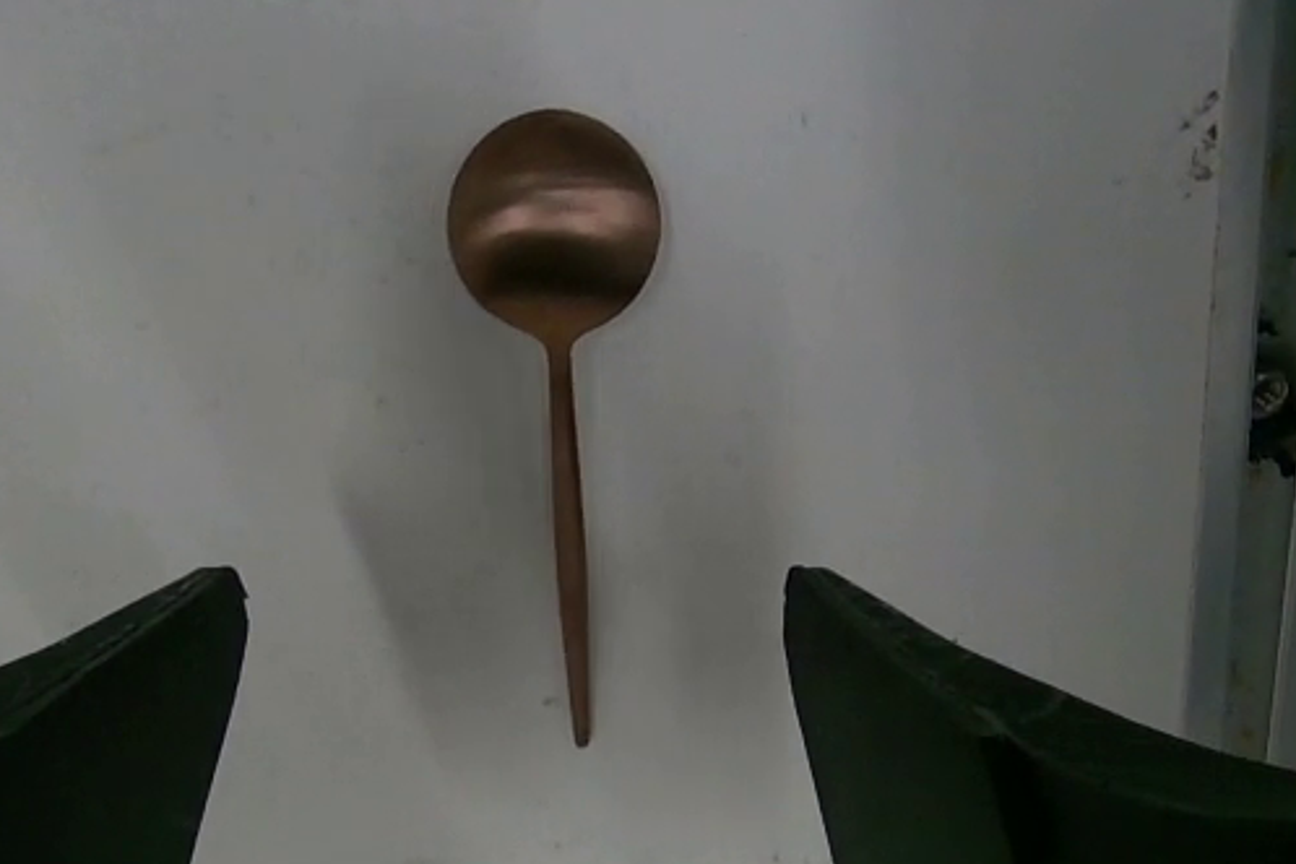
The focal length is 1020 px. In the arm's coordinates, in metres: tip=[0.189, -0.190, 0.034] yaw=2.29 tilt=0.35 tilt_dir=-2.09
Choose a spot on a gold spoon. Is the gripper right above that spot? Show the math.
Gold spoon: pixel (553, 217)
Going straight down, the gripper lands at: (527, 503)
Gap right in the picture ≈ 0.005 m
Gap up in the picture ≈ 0.050 m
Picture right, in the arm's axes = (cos(yaw), sin(yaw)) = (cos(2.29), sin(2.29)) = (-0.659, 0.752)
Picture up, in the arm's axes = (-sin(yaw), cos(yaw)) = (-0.752, -0.659)
Move = gap right * picture right + gap up * picture up = 0.005 * (-0.659, 0.752) + 0.050 * (-0.752, -0.659) = (-0.041, -0.029) m
New position = tip + move = (0.189, -0.190) + (-0.041, -0.029) = (0.148, -0.219) m
Distance to move = sqrt((-0.041)^2 + (-0.029)^2) = 0.050 m
Lined up (within 0.02 m)? 0.050 >= 0.02, so no
